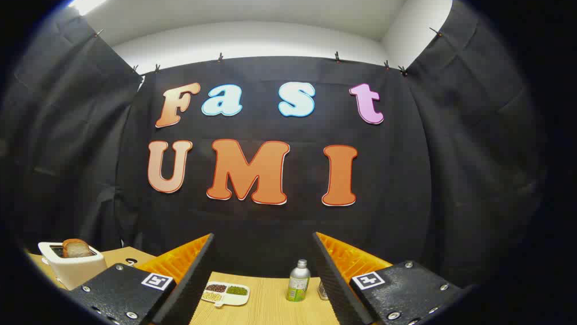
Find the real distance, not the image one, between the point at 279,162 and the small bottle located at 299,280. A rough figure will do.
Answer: 56 centimeters
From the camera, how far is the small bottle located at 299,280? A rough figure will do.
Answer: 42 centimeters
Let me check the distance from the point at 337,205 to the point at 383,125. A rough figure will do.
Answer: 56 centimeters
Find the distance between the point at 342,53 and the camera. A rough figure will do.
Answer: 135 centimeters
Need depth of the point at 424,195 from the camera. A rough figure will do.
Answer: 78 centimeters
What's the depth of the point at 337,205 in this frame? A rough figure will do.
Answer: 78 centimeters
